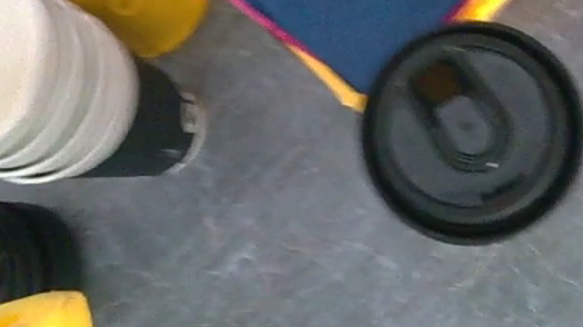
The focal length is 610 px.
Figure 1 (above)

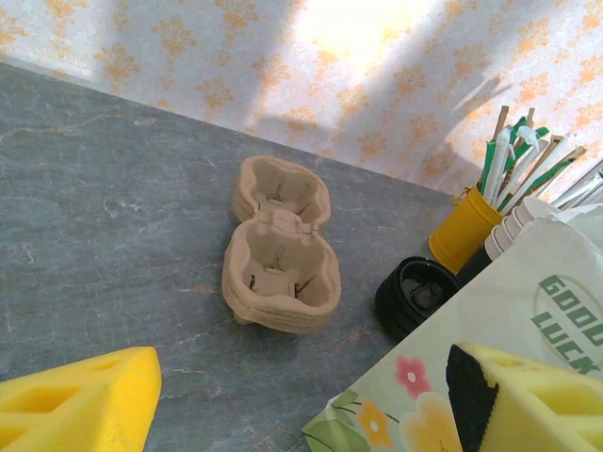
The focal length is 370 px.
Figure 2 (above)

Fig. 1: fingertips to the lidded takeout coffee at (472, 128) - 14.3 centimetres
